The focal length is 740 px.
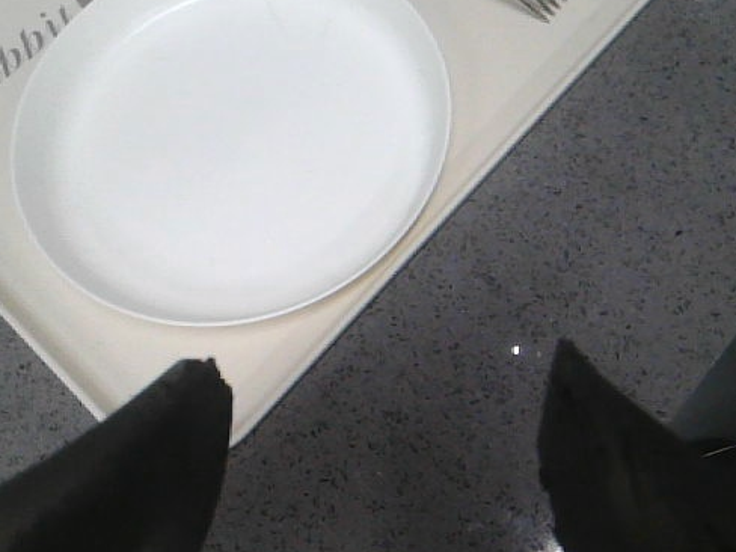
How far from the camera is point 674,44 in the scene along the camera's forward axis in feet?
1.053

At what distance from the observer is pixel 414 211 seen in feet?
0.939

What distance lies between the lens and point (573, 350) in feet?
0.372

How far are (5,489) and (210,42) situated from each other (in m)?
0.297

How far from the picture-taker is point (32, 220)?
0.983ft

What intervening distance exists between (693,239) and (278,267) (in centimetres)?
16.4

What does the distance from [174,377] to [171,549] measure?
0.073 ft

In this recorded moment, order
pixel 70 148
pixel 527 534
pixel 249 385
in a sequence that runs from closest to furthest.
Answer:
pixel 527 534
pixel 249 385
pixel 70 148

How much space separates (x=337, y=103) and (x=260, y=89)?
3.6 cm

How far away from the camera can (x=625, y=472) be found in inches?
3.50

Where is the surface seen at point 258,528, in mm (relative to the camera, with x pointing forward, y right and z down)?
(268, -39, 89)

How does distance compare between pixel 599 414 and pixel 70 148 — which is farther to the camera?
pixel 70 148

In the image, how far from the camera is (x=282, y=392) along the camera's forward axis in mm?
277

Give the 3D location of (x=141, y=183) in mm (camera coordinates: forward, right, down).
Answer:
(319, -97, -40)

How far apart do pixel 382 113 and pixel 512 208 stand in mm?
70

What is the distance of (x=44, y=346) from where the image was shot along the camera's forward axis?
0.293 m

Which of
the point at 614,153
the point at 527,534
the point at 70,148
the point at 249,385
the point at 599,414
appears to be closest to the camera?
the point at 599,414

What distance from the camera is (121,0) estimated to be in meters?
0.339

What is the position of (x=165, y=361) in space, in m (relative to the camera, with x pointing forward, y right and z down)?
(0.291, -0.078, 0.033)

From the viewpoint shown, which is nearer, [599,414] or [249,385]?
[599,414]

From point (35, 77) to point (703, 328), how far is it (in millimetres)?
296

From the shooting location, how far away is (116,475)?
0.083 metres
